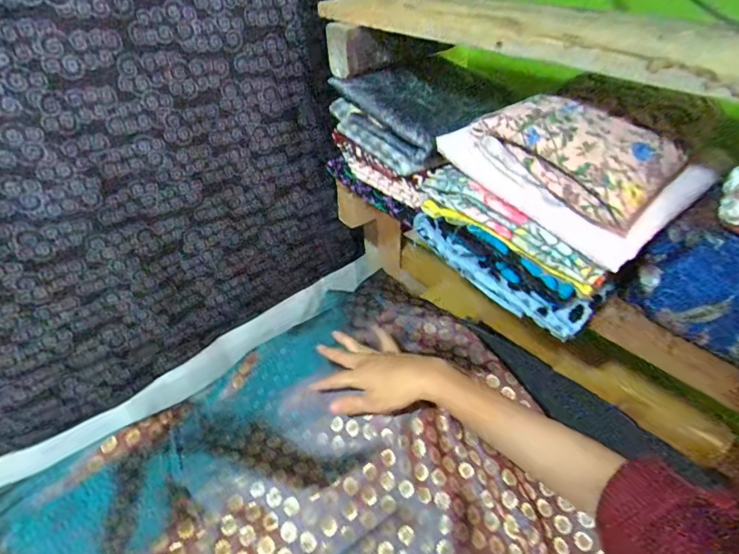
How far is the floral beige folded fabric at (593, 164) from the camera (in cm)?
38.7
